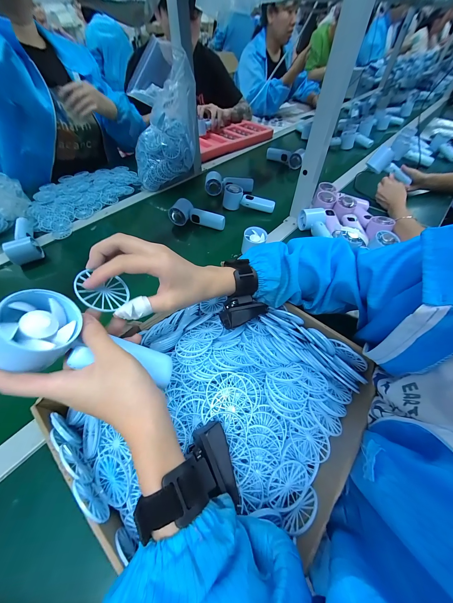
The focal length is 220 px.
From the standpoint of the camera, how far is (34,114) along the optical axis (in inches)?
25.34

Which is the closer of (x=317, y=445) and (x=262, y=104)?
(x=317, y=445)

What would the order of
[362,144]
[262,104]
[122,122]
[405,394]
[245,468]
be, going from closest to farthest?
[405,394]
[245,468]
[122,122]
[362,144]
[262,104]

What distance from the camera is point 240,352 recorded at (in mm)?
321

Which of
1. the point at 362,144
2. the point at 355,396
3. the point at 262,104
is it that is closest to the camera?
the point at 355,396

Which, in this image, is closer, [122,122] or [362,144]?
[122,122]

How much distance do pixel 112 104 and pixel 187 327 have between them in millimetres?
812

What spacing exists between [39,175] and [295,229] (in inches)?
33.85

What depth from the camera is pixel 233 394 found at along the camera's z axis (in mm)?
281

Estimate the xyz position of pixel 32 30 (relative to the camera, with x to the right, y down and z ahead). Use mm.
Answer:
(-543, -757, 625)

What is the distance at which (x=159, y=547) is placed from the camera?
0.15 meters

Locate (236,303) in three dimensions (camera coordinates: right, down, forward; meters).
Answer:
(0.014, 0.002, 0.322)

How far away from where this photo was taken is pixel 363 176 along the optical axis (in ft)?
2.66

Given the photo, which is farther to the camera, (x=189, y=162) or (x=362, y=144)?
(x=362, y=144)

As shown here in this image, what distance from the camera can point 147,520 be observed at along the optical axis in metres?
0.17

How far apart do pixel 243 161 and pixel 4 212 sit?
899 mm

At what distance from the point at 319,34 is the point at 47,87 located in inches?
75.95

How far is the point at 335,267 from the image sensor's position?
1.107 ft

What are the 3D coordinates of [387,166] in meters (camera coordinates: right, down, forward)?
(0.477, -0.399, 0.662)

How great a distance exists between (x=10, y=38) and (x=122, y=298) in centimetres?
84.3

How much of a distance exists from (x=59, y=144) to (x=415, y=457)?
3.544 feet

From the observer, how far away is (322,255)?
13.87 inches

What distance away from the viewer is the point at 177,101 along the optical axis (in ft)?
2.12
